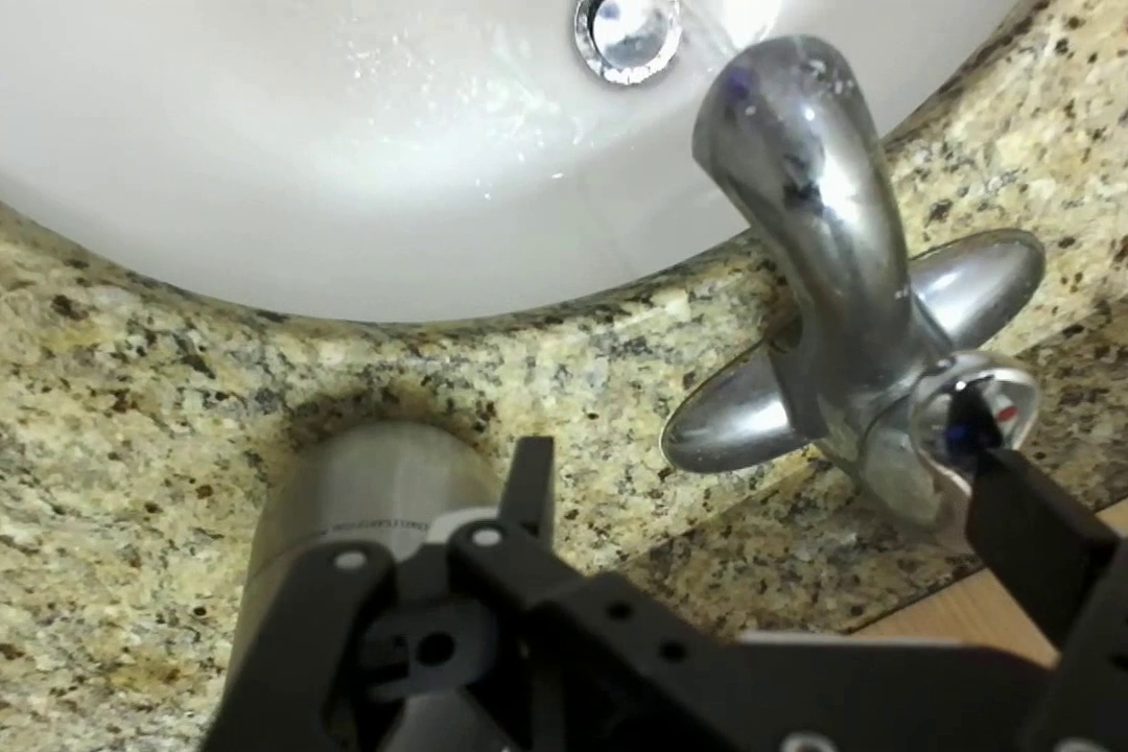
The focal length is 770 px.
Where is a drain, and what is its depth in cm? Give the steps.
Position in the image: (628, 32)
Opposite edges: (574, 43), (680, 43)
Size in the image = 680 − 574 = 106 px
True size ≈ 3.3 cm
Depth = focal length × true size / size in the image = 770 × 3.3 / 106 = 24.0 cm
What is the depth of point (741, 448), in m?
0.297
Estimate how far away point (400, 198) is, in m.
0.256
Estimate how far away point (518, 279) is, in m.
0.274
